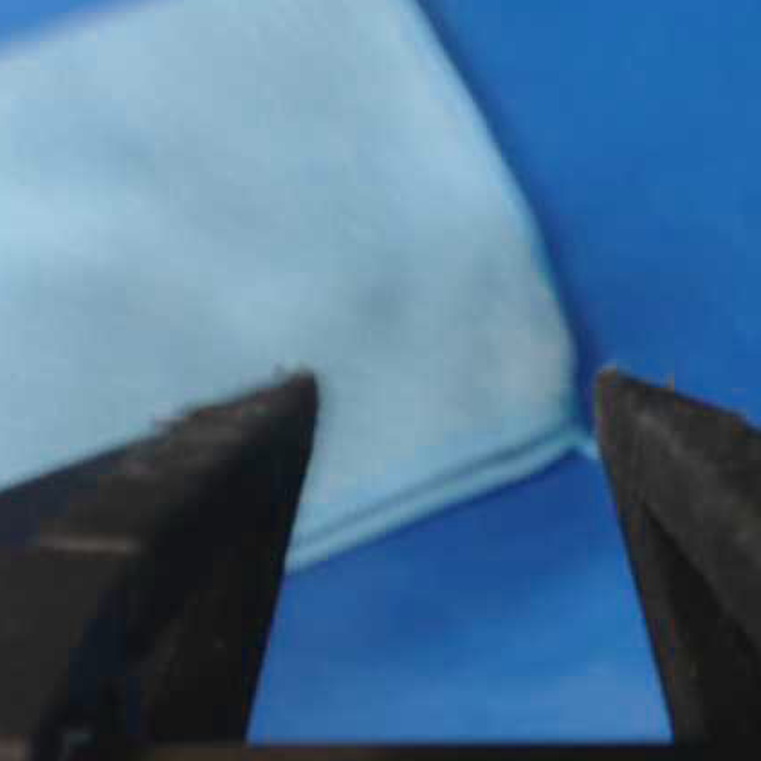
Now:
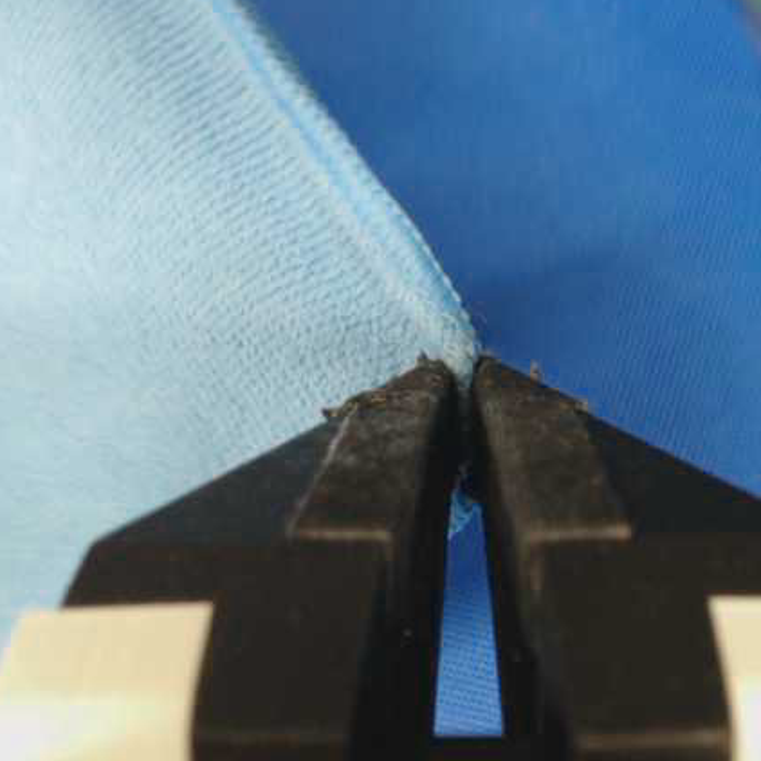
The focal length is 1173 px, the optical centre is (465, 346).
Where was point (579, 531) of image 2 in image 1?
on the gripper
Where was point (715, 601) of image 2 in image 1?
on the gripper
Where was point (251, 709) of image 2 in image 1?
on the gripper
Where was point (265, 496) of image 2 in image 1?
on the gripper
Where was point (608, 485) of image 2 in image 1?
on the gripper
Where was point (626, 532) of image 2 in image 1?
on the gripper
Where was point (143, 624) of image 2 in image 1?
on the gripper
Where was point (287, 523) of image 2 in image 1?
on the gripper
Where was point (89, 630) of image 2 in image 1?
on the gripper
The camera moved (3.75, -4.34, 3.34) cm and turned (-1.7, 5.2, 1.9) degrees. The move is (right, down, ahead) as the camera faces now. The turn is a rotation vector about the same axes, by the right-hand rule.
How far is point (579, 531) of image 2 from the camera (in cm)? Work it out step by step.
In image 1: it moves with the camera, so can't triangulate
Depth by eye ≈ 9.1 cm
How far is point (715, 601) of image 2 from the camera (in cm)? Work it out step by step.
In image 1: it moves with the camera, so can't triangulate
Depth by eye ≈ 7.9 cm
